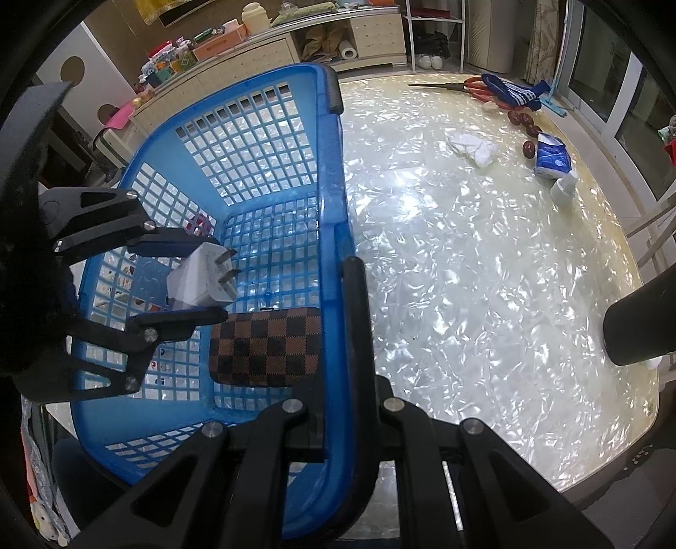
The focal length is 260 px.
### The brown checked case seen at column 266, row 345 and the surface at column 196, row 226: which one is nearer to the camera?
the brown checked case seen at column 266, row 345

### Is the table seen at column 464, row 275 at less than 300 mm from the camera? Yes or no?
yes

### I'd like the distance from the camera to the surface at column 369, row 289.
217 mm

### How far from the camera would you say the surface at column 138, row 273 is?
157 mm

